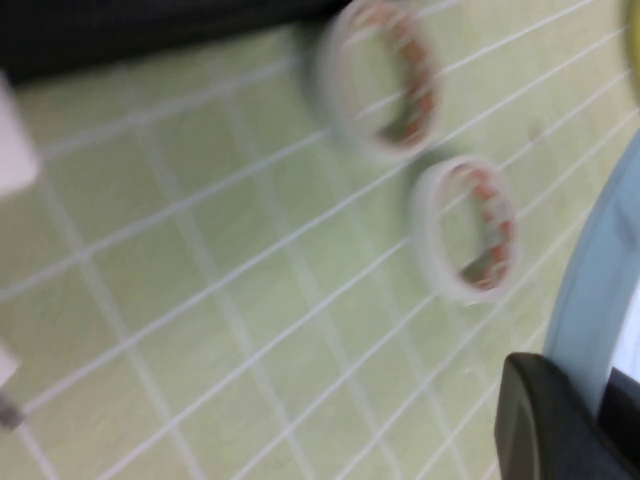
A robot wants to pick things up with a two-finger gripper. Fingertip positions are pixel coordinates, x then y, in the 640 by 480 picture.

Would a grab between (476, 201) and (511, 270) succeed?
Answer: No

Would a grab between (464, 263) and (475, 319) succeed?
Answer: Yes

